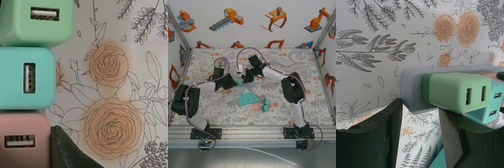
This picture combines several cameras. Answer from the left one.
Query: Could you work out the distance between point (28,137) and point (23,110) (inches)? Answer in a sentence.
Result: From point (28,137) to point (23,110) it is 0.5 inches.
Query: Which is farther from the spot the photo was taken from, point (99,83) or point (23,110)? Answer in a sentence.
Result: Between point (99,83) and point (23,110), the more distant from the lens is point (99,83).
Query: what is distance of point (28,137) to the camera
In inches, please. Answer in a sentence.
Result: In this image, the depth of point (28,137) is roughly 5.0 inches.
